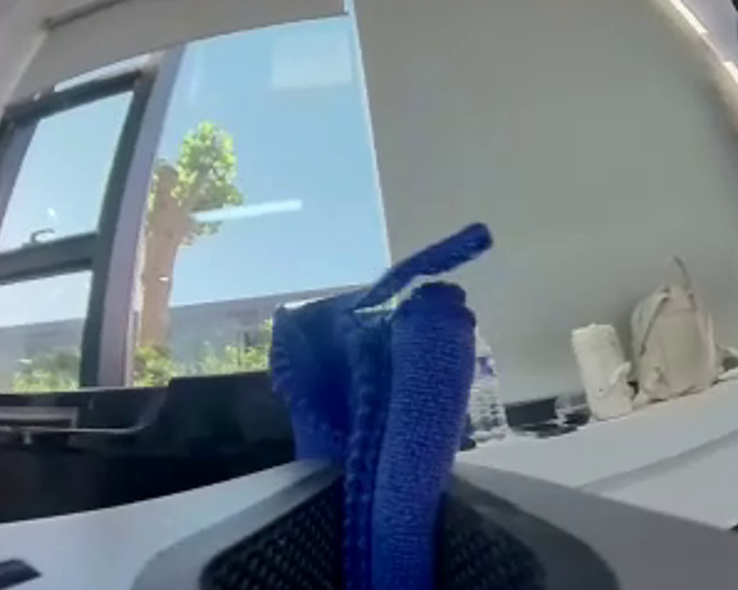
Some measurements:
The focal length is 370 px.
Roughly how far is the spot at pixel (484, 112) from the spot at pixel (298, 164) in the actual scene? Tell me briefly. It comes to 61.9 centimetres.
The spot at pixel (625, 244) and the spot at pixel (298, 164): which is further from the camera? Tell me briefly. Probably the spot at pixel (298, 164).
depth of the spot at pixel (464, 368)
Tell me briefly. Depth: 8.7 centimetres.
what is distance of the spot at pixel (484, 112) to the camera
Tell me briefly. I'd say 108.6 centimetres.
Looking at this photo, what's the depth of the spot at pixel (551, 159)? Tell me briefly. Somewhere near 102.8 centimetres.
